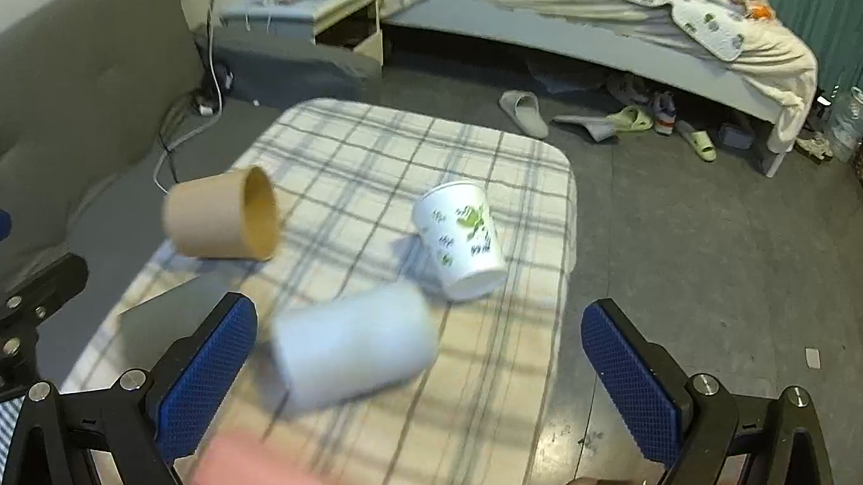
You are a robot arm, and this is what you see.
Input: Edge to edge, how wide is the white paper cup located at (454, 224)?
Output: Best guess: 5.6 cm.
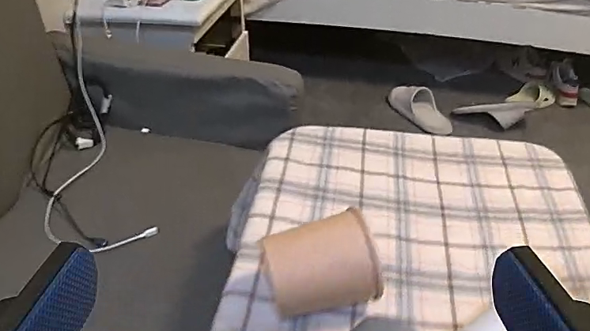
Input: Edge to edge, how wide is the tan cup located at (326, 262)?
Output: Best guess: 8.8 cm.
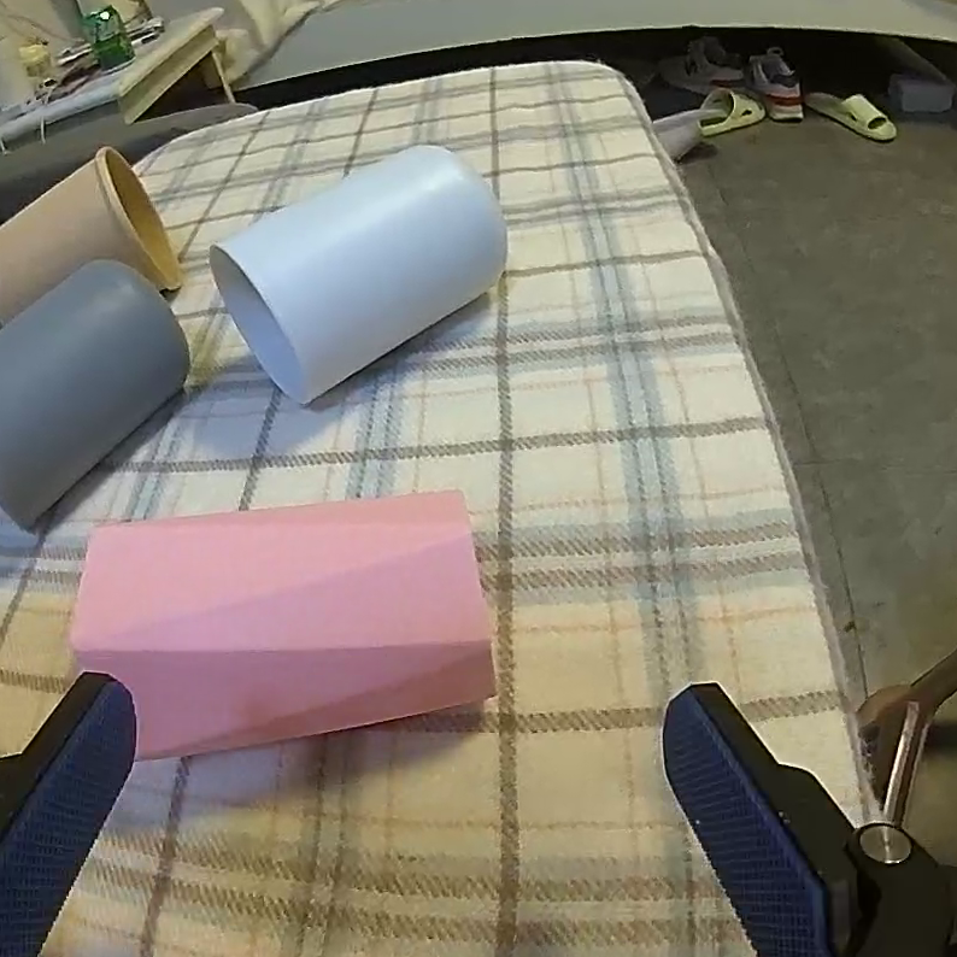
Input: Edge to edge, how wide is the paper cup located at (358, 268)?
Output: Best guess: 6.4 cm.
